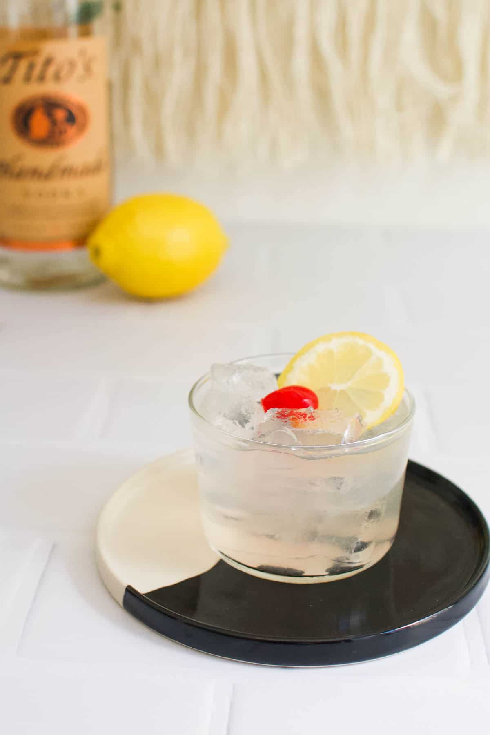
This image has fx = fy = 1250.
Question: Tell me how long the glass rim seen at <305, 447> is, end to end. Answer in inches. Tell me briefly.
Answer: Somewhere around 3.1 in.

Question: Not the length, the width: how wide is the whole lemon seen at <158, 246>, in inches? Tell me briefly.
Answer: Looks like 2.5 in.

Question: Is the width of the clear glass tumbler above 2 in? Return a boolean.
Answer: true

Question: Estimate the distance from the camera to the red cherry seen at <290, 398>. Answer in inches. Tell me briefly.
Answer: Roughly 18.7 in from the viewpoint.

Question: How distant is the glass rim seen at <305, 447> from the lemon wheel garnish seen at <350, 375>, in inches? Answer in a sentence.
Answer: I'd say 2.4 in.

